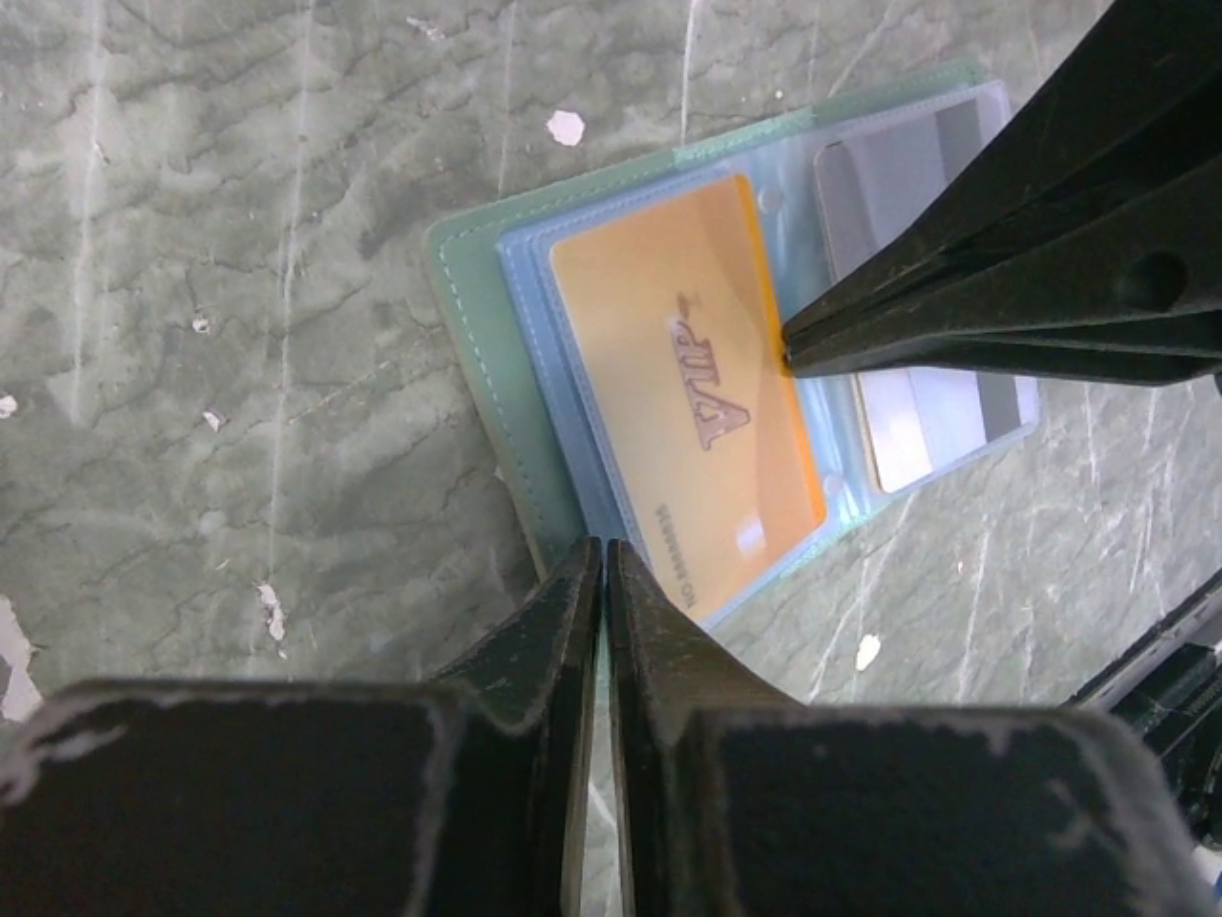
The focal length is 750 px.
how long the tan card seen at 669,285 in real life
Around 8.5 cm long.
